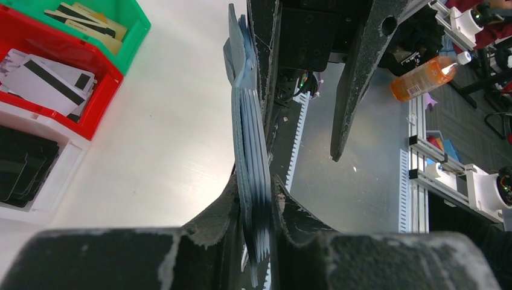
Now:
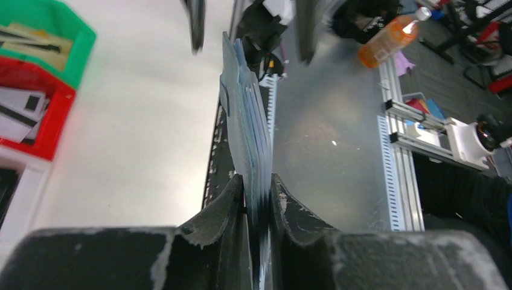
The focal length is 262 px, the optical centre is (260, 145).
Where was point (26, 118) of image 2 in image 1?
[75, 95]
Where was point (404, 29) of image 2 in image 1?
[442, 70]
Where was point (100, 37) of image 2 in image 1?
[153, 28]
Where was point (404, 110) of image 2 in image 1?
[428, 148]
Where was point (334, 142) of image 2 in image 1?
[354, 169]
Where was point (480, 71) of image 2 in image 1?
[501, 120]
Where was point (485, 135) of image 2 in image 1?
[505, 188]
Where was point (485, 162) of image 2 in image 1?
[500, 215]
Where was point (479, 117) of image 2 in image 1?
[502, 169]
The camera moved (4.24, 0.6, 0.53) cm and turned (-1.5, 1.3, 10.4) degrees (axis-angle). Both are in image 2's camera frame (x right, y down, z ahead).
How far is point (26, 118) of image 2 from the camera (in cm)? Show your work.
Same point in image 1: (75, 95)
Lens distortion: small
Corrected for the turn = (75, 95) rotated by (1.5, -1.3, -10.4) degrees = (58, 123)
Disparity in x = 58 - 26 = 32 px
Pixels from centre = 58 - 260 = -202 px
Depth = (focal length × move right - pixels from centre × move ahead) / disparity = (262 × 4.24 - (-202) × 0.53) / 32 = (1110.88 - (-107.06)) / 32 = 1217.94 / 32 = 38.1 cm
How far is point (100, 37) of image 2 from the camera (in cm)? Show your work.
Same point in image 1: (153, 28)
Lens distortion: small
Corrected for the turn = (153, 28) rotated by (1.5, -1.3, -10.4) degrees = (124, 41)
Disparity in x = 124 - 100 = 24 px
Pixels from centre = 124 - 260 = -136 px
Depth = (focal length × move right - pixels from centre × move ahead) / disparity = (262 × 4.24 - (-136) × 0.53) / 24 = (1110.88 - (-72.08)) / 24 = 1182.96 / 24 = 49.3 cm
